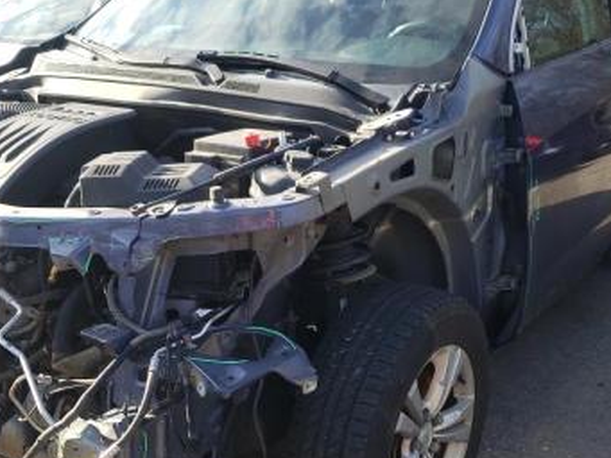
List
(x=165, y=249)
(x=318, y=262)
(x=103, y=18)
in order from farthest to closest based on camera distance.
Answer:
(x=103, y=18) > (x=318, y=262) > (x=165, y=249)

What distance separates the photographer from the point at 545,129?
3573 mm

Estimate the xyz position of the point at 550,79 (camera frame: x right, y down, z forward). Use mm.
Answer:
(919, -558, 3692)

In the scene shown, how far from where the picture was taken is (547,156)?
11.8 feet

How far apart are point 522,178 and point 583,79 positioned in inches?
27.3

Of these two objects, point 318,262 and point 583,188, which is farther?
point 583,188

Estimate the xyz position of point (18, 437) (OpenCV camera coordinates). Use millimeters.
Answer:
(-786, 573, 2685)

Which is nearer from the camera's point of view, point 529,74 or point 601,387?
point 529,74

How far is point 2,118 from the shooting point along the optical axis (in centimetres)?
341

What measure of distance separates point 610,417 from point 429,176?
1.65 meters

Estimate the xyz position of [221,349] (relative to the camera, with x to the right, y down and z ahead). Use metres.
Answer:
(-0.21, 0.31, 2.47)

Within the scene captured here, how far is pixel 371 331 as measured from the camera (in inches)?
108

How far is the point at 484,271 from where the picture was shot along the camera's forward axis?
137 inches

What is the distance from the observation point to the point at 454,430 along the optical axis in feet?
10.1

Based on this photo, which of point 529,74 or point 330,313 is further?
point 529,74

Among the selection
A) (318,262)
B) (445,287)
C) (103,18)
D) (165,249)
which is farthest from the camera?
(103,18)

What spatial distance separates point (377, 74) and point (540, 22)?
2.65 ft

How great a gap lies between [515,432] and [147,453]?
1.96m

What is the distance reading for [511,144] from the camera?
3422 mm

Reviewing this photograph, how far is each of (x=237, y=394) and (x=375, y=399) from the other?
375mm

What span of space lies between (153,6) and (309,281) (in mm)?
1743

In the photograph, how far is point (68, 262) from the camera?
2403 millimetres

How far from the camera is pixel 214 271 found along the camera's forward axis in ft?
8.57
